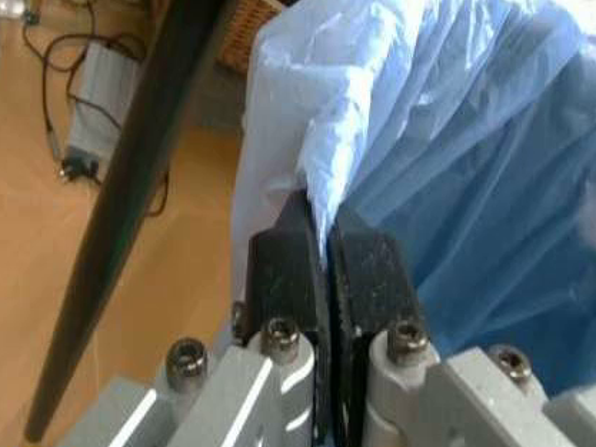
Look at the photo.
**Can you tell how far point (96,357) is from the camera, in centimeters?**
81.3 centimeters

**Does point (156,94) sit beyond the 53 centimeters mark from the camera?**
no

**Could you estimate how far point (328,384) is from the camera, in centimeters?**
10.2 centimeters

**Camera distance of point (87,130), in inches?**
37.7 inches

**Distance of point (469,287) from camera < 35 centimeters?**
yes

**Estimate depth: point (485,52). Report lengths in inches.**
7.6 inches

